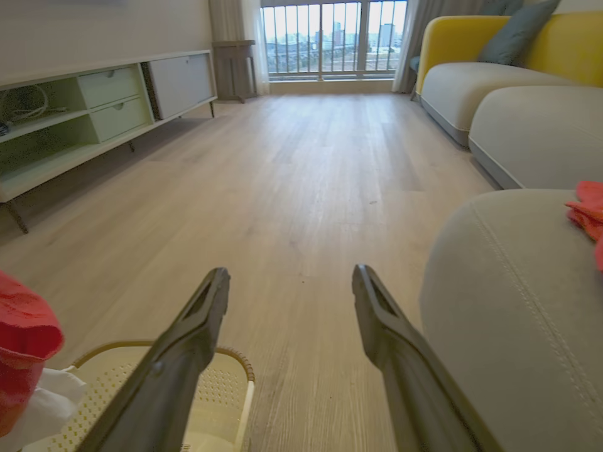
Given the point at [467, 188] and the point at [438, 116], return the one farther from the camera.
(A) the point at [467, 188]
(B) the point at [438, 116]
(B) the point at [438, 116]
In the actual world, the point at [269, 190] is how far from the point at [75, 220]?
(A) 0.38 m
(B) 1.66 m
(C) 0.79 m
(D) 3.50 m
(C) 0.79 m
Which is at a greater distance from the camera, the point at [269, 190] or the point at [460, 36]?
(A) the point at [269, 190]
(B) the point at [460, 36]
(B) the point at [460, 36]
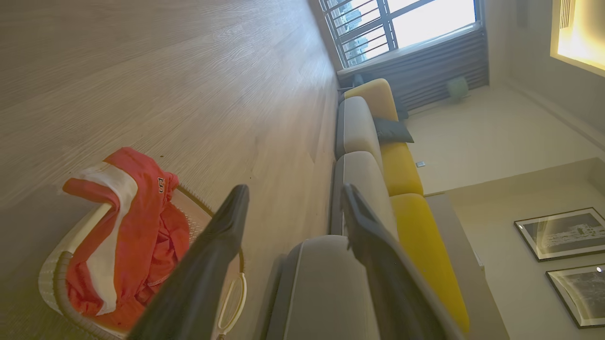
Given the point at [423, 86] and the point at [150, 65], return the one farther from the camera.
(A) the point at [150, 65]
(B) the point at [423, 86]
(B) the point at [423, 86]
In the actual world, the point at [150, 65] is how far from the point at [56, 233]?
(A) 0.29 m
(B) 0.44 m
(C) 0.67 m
(B) 0.44 m
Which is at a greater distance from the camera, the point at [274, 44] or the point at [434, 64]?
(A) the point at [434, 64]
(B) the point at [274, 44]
(A) the point at [434, 64]
